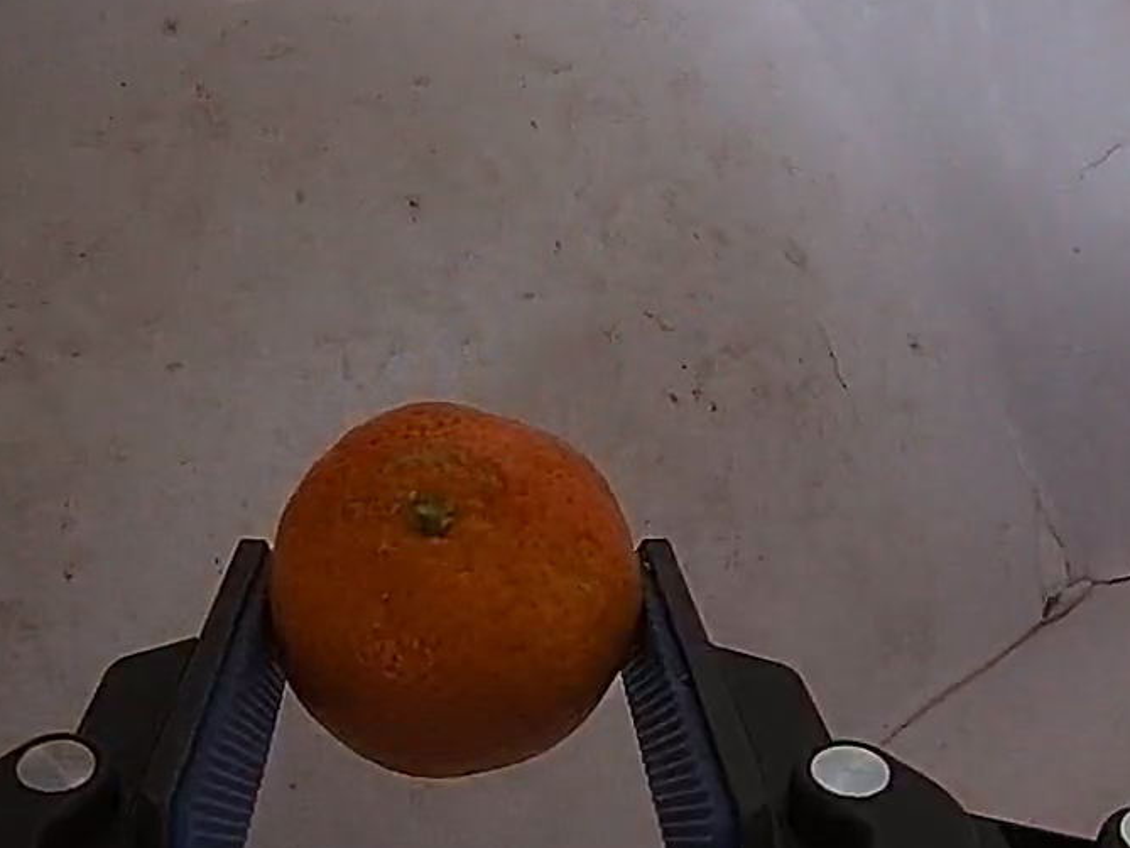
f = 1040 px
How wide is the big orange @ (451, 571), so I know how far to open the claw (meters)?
Approx. 0.037 meters.
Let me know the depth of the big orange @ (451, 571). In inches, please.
Approx. 3.8 inches.
